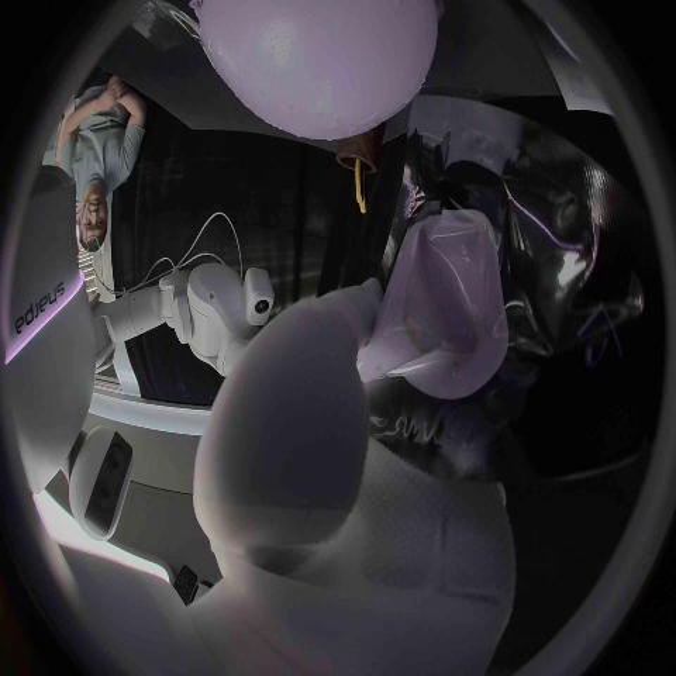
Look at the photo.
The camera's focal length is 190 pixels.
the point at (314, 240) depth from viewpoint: 109.6 centimetres.
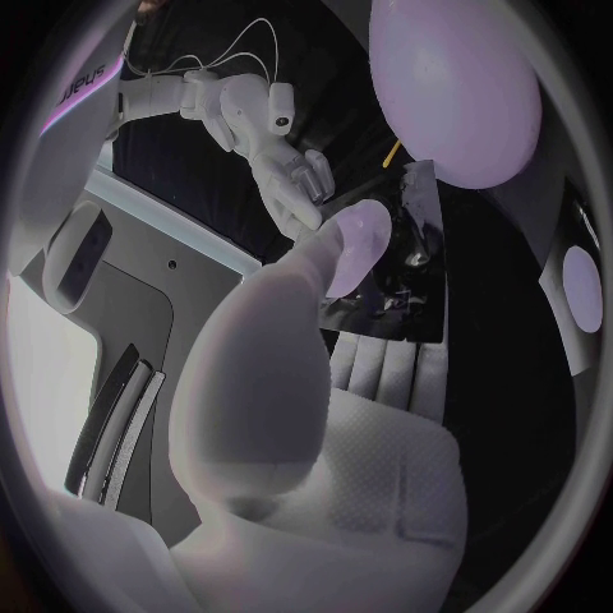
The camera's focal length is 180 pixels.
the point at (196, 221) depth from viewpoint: 130.4 centimetres.
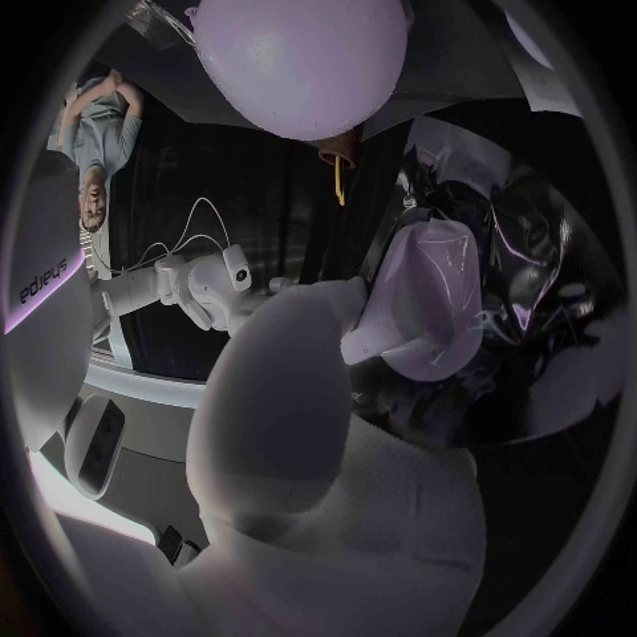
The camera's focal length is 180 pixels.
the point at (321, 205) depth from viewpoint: 105.3 centimetres.
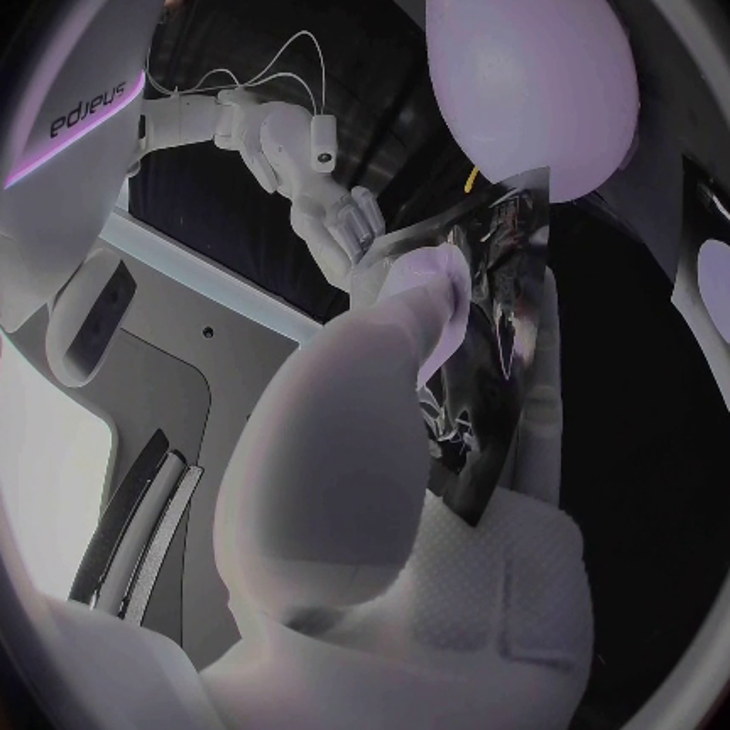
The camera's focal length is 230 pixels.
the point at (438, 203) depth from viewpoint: 94.1 centimetres.
